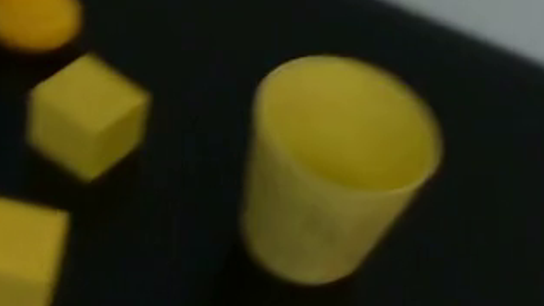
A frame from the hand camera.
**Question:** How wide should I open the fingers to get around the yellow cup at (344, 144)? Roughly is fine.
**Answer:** Close to 7 cm.

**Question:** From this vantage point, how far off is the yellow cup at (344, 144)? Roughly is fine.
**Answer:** I'd say 47 cm.

